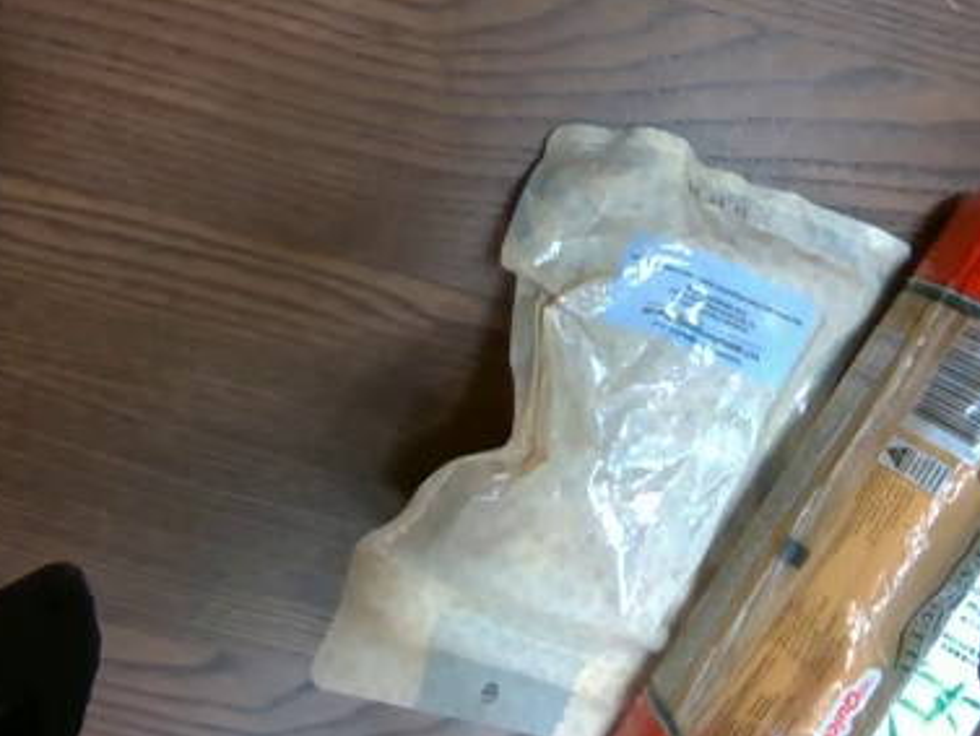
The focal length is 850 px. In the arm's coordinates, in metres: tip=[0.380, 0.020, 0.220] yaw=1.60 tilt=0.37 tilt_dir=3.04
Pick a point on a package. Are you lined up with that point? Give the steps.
Package: at (697, 284)
Spot straight below the gripper: (492, 352)
Error right in the image ≈ 0.068 m
Error up in the image ≈ 0.028 m
Image right, in the arm's axes = (cos(yaw), sin(yaw)) = (cos(1.60), sin(1.60)) = (-0.029, 1.000)
Image up, in the arm's axes = (-sin(yaw), cos(yaw)) = (-1.000, -0.029)
Move = error right · image right + error up · image up = 0.068 · (-0.029, 1.000) + 0.028 · (-1.000, -0.029) = (-0.030, 0.067) m
Target = tip + move = (0.380, 0.020) + (-0.030, 0.067) = (0.350, 0.087) m
Length of the move = √((-0.030)² + 0.067²) = 0.073 m
Lined up (within 0.02 m)? 0.073 ≥ 0.02, so no
